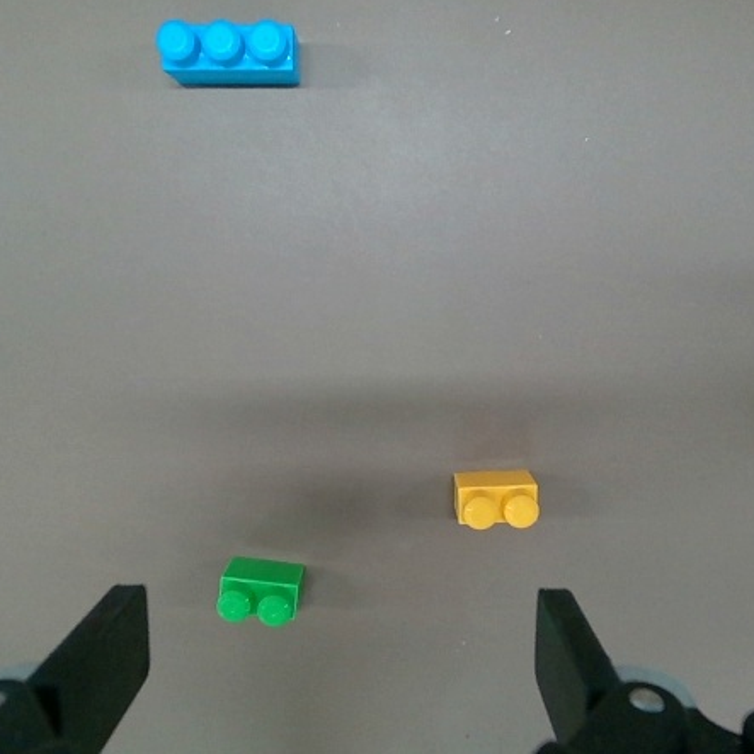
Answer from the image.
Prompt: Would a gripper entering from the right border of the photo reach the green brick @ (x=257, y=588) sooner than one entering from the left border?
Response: no

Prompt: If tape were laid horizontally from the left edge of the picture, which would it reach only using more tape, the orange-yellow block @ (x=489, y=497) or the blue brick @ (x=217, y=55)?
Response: the orange-yellow block

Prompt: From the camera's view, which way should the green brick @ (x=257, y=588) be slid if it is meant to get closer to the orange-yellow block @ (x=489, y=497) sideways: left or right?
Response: right

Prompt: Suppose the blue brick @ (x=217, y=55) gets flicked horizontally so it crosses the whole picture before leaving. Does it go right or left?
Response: right

